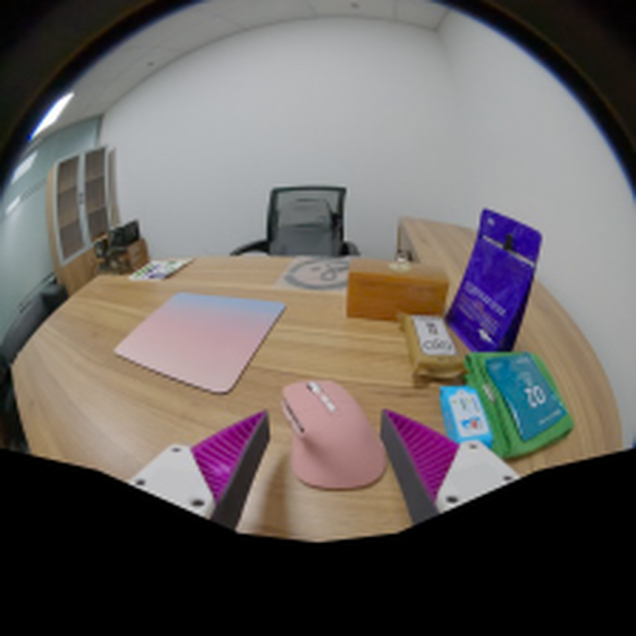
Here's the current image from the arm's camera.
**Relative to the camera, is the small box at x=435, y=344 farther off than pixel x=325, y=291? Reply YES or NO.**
NO

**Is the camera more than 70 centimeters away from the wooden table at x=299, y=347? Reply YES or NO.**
NO

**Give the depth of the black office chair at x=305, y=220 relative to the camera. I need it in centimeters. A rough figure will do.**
114 centimeters.

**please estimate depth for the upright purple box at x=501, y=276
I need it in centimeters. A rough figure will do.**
It's about 26 centimeters away.

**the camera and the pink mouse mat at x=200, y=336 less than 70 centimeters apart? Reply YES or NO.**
YES

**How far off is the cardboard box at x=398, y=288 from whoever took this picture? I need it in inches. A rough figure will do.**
Approximately 14 inches.

